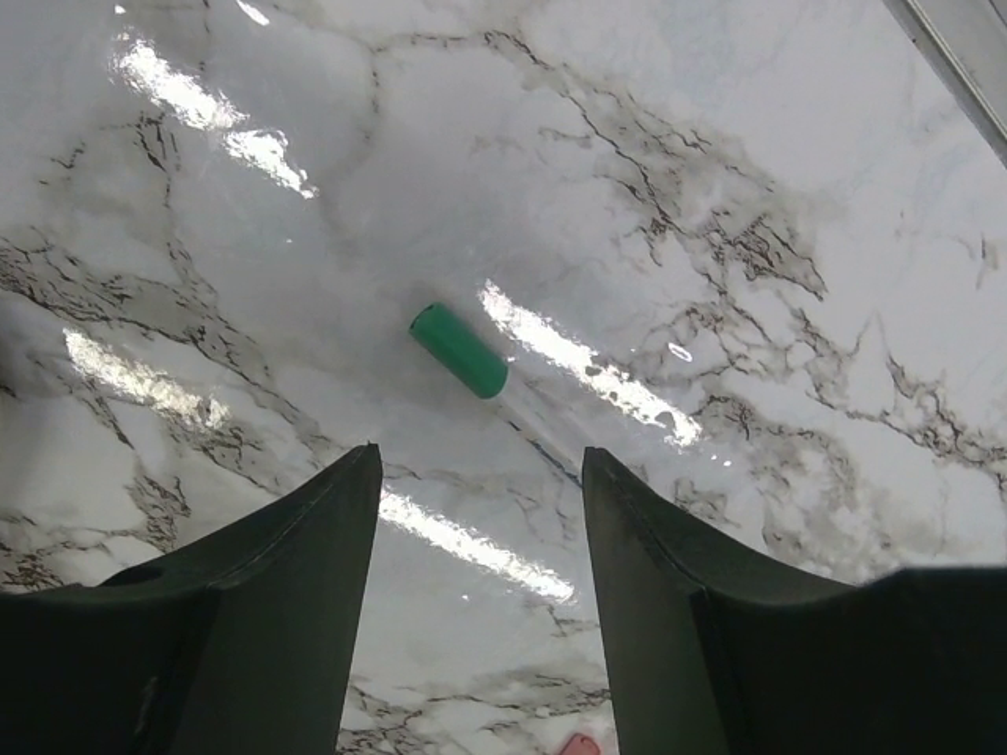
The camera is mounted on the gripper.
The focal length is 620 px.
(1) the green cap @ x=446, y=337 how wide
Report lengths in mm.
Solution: 13 mm.
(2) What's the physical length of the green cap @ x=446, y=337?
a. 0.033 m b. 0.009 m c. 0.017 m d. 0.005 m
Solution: a
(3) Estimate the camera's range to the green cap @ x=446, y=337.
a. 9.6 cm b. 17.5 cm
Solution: b
